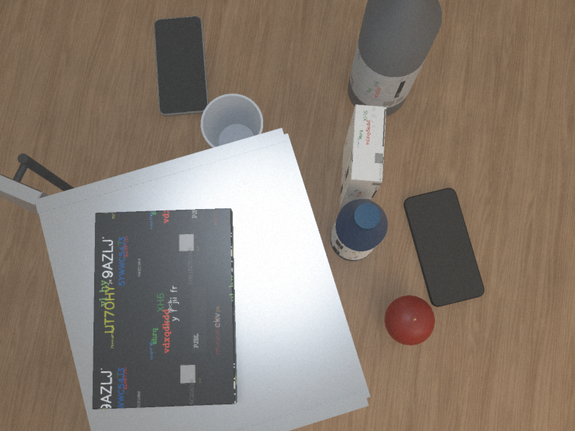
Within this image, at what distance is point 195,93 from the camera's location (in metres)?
0.990

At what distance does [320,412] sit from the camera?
21.26 inches

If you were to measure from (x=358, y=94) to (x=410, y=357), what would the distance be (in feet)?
1.218

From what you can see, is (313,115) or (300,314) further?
(313,115)

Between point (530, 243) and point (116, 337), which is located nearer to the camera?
point (116, 337)

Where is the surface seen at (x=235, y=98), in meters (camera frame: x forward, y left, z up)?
(0.913, 0.070, 0.159)

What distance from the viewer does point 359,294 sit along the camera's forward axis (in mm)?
945

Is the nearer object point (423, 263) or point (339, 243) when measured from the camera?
point (339, 243)

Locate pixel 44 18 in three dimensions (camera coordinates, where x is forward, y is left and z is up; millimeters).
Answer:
(1021, 367, 298)

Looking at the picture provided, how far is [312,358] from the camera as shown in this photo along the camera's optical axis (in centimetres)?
54.8

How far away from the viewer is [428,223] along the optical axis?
95.5 cm

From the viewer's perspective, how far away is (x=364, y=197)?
0.882m

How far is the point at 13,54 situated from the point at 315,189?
1.623ft

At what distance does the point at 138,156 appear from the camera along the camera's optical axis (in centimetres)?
98.2

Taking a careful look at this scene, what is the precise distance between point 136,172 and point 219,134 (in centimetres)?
41.4

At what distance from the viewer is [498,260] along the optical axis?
0.953 meters

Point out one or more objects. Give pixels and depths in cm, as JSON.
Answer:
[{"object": "box", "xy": [363, 154], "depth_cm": 79.3}, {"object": "cup", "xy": [231, 120], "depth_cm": 97.3}]

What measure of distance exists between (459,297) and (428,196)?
0.147m
